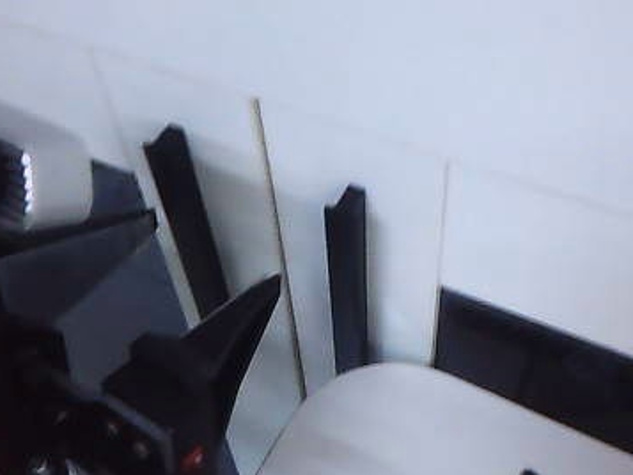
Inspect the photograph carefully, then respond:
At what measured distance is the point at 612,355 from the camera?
0.945ft

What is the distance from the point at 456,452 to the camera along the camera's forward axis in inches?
12.25

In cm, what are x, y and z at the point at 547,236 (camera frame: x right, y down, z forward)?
(7.3, 0.0, 25.5)

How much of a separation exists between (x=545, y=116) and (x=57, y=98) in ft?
0.681

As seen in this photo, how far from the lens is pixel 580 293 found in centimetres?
26.8

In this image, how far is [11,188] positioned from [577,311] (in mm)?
186

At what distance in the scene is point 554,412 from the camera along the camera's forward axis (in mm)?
329

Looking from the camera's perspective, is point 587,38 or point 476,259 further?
point 476,259

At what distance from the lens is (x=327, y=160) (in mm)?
279

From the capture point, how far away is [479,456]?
12.19 inches

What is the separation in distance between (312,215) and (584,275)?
0.103 m

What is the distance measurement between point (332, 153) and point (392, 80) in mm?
47

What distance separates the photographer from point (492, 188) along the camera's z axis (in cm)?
25.0

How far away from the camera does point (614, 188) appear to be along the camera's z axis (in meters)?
0.226

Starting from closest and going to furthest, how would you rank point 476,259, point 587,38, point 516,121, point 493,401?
point 587,38 < point 516,121 < point 476,259 < point 493,401

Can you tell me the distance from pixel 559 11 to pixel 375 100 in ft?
0.226

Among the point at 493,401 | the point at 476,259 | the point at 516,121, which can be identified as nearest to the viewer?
the point at 516,121

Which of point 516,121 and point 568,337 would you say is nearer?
point 516,121

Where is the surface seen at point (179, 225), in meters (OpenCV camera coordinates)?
(-0.057, -0.005, 0.336)

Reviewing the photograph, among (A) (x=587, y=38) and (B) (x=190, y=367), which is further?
(B) (x=190, y=367)

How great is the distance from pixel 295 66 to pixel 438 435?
0.155 m

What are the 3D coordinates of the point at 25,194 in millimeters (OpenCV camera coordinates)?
(-67, -10, 187)

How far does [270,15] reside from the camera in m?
0.238
